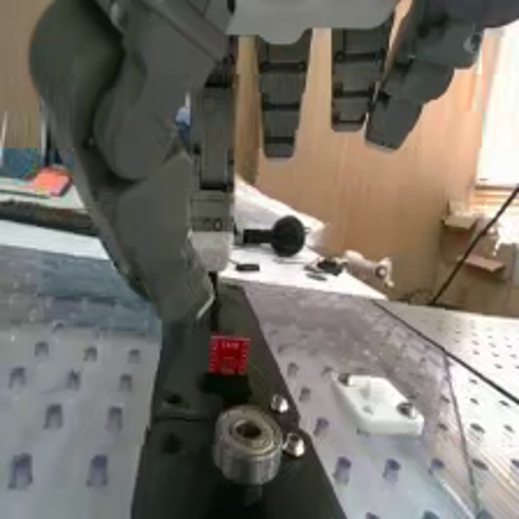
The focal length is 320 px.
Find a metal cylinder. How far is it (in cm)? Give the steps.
Location: (246, 450)
Edge pixels: (214, 446), (281, 446)
Size in the image = 281 - 214 = 67 px
Physical size: about 2.2 cm
Depth = focal length * physical size / size in the image = 320 * 2.2 / 67 = 10.5 cm
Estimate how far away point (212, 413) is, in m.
0.139
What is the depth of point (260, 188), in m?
2.561
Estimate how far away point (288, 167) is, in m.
2.582
